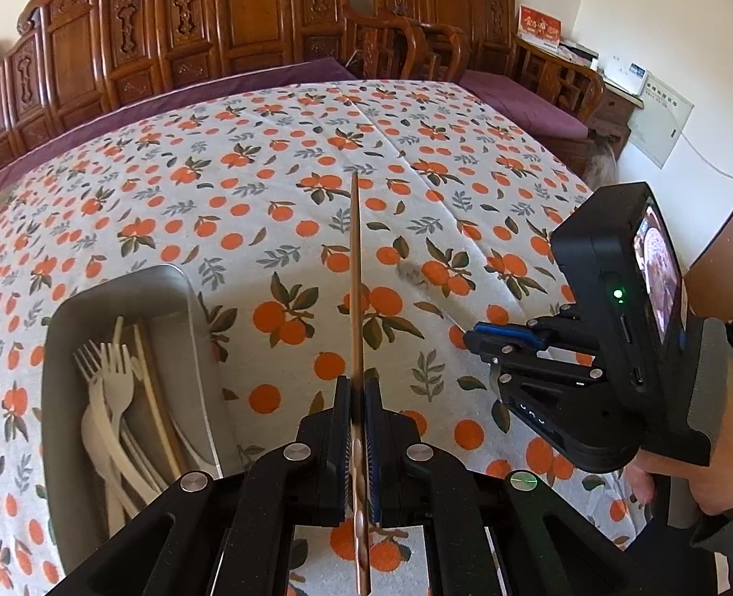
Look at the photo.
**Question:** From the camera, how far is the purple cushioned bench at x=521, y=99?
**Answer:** About 0.935 meters.

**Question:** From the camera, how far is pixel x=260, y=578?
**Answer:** About 0.039 meters.

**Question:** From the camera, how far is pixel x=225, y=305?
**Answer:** About 0.243 meters.

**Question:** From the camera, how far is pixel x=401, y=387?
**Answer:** About 0.219 meters.

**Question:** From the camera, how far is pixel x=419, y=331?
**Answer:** About 0.245 meters.

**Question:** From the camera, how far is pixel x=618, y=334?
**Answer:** About 0.095 meters.

